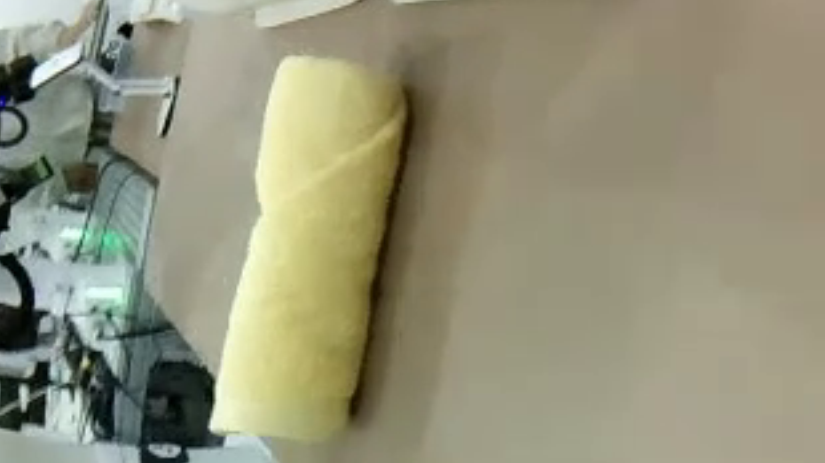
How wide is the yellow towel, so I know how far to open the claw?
71 mm
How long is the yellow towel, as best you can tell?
209 mm
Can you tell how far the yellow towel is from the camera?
504 mm
